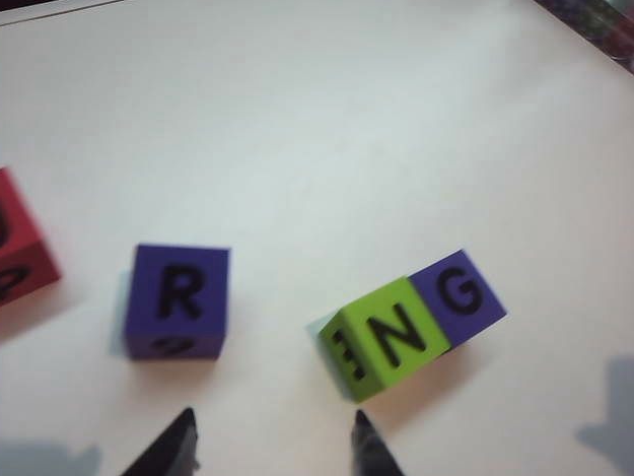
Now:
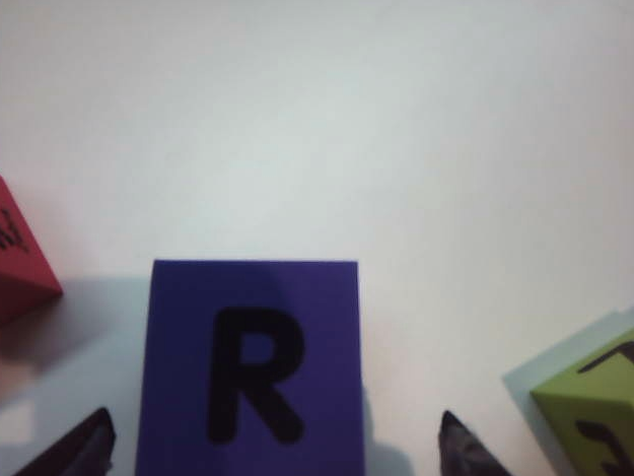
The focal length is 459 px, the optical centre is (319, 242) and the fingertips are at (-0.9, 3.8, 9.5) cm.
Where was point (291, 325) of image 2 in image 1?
[198, 272]
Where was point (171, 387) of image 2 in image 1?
[144, 294]
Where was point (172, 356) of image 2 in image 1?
[145, 282]
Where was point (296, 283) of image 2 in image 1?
[202, 256]
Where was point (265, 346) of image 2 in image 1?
[186, 280]
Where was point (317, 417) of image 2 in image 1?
[208, 309]
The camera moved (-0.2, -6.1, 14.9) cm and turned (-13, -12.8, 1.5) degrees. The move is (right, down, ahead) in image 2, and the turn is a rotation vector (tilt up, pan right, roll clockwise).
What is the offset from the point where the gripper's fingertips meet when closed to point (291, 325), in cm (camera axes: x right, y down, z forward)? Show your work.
In image 1: (198, 272)
Lens distortion: small
Without the rotation = (198, 272) rotated by (13, 12.8, -1.5) degrees = (302, 169)
Shift in y = 169 - 325 = -156 px
Pixels from centre = 169 - 242 = -73 px
Depth = (focal length * move down - pixels from centre * move ahead) / shift = (459 * (-6.1) - (-73) * 14.9) / (-156) = (-2799.9 - (-1087.7)) / (-156) = -1712.2 / (-156) = 11.0 cm
Right of the camera = (x - centre x) * depth / focal length = (291 - 319) * 11.0 / 459 = -0.7 cm
Down from the camera = (y - centre y) * depth / focal length = (325 - 242) * 11.0 / 459 = 2.0 cm
From the fingertips = (right, down, depth) - fingertips = (-0.7, 2.0, 11.0) - (-0.9, 3.8, 9.5) = (0.2, -1.8, 1.5) cm
Would closing now pinch that exact spot? no
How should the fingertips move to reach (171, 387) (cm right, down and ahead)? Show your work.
In image 1: (144, 294)
Lens distortion: small
Without the rotation = (144, 294) rotated by (13, 12.8, -1.5) degrees = (254, 192)
Shift in y = 192 - 387 = -195 px
Pixels from centre = 192 - 242 = -50 px
Depth = (focal length * move down - pixels from centre * move ahead) / shift = (459 * (-6.1) - (-50) * 14.9) / (-195) = (-2799.9 - (-745)) / (-195) = -2054.9 / (-195) = 10.5 cm
Right of the camera = (x - centre x) * depth / focal length = (171 - 319) * 10.5 / 459 = -3.4 cm
Down from the camera = (y - centre y) * depth / focal length = (387 - 242) * 10.5 / 459 = 3.3 cm
From the fingertips = (right, down, depth) - fingertips = (-3.4, 3.3, 10.5) - (-0.9, 3.8, 9.5) = (-2.5, -0.5, 1.0) cm
Would closing now pinch that exact spot? maybe
